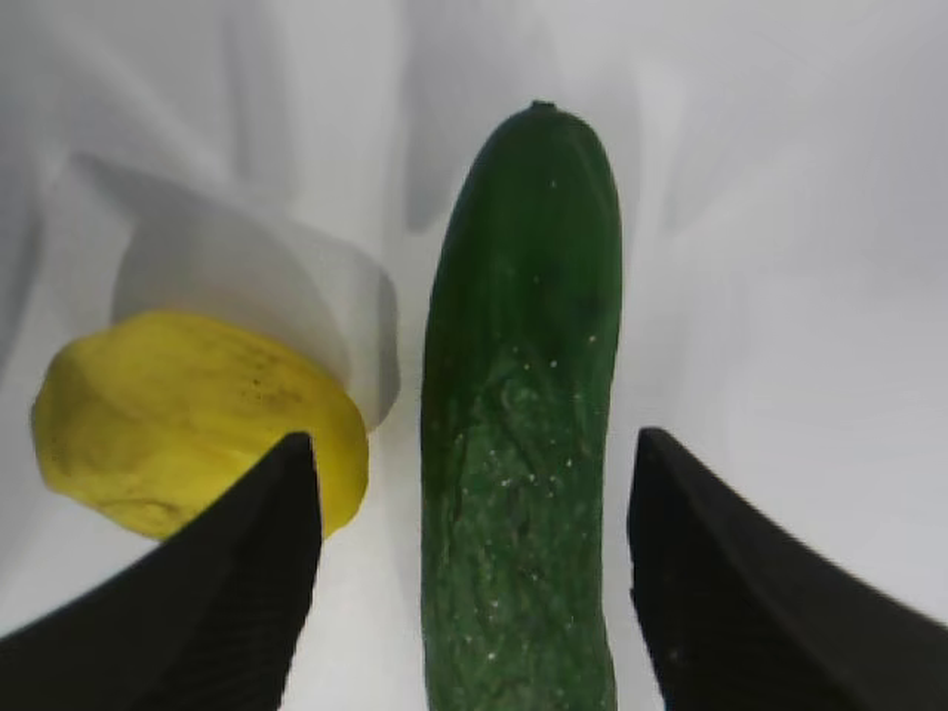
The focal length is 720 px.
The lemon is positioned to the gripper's left.
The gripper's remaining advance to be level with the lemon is 38 mm.
